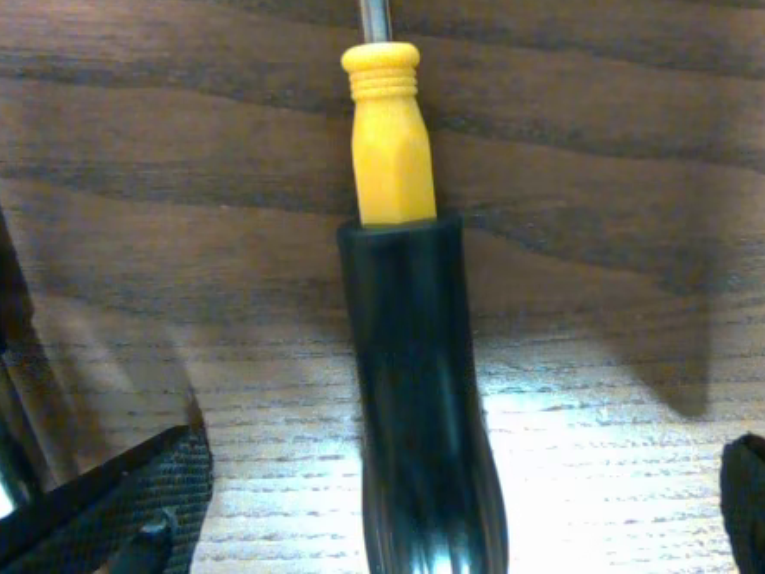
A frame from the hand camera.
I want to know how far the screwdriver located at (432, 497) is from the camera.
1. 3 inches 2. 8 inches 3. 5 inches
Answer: 1
